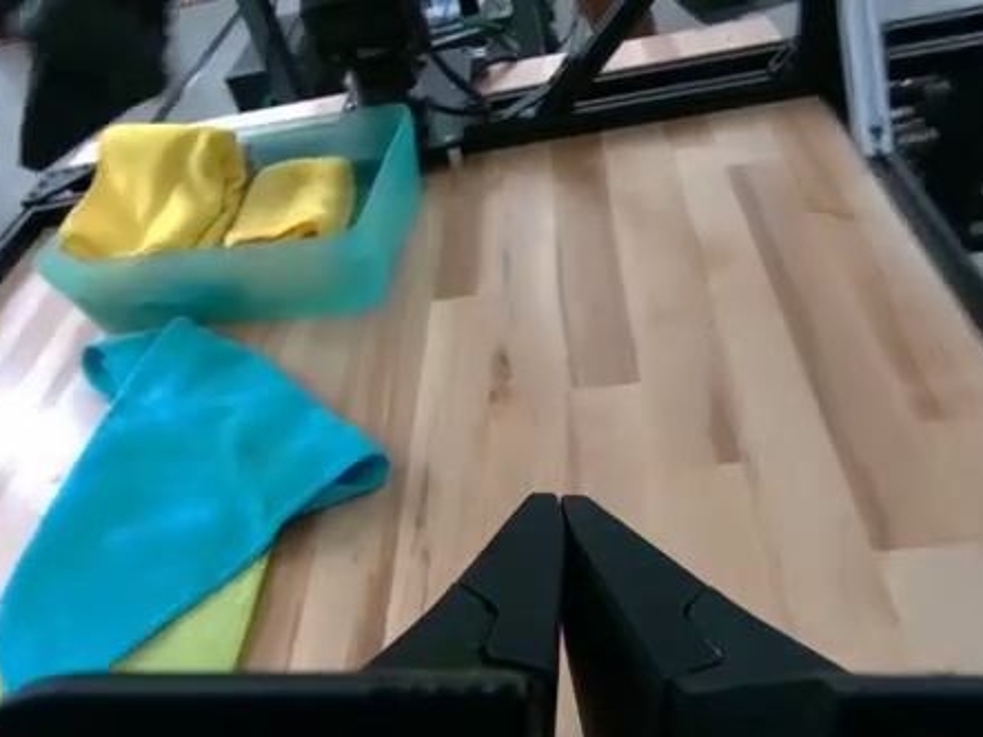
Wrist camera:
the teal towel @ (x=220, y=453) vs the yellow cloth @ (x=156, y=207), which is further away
The yellow cloth.
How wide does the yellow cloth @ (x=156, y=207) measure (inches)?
Approx. 4.4 in.
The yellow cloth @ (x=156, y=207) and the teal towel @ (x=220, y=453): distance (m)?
Approx. 0.256 m.
